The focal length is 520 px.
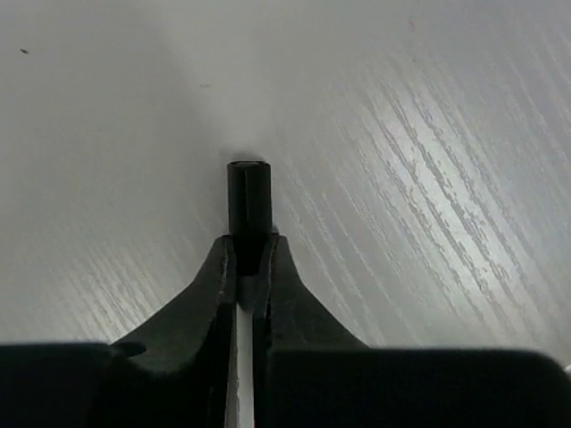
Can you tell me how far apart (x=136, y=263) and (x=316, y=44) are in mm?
81

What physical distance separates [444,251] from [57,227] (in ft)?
0.369

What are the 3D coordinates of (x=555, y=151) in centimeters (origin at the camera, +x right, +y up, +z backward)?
(7.8, 1.8, -15.0)

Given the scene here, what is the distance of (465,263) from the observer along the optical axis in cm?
15.6

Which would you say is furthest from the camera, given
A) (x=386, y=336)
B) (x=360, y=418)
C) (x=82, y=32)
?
(x=386, y=336)

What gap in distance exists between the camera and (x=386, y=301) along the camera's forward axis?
15.7cm

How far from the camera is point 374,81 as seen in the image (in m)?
0.144

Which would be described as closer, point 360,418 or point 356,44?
point 360,418

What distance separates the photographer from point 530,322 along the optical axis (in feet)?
0.526

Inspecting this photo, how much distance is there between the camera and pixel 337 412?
32 millimetres

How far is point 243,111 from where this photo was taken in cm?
14.4

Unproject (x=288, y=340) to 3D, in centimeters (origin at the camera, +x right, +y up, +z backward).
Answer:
(0.0, -1.9, -7.9)

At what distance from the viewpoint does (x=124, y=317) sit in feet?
0.509

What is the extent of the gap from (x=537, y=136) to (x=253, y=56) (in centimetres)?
8.4

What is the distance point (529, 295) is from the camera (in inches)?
6.24

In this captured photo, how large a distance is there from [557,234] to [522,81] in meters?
0.046

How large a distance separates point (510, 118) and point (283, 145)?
65mm

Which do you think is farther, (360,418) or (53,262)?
(53,262)

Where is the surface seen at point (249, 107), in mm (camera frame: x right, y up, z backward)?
(-10, 30, -144)

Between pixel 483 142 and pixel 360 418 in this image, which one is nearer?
pixel 360 418

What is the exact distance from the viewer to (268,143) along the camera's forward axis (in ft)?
0.480

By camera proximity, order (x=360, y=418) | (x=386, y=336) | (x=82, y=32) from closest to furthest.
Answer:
(x=360, y=418) < (x=82, y=32) < (x=386, y=336)

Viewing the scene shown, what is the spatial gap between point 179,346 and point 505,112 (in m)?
0.116
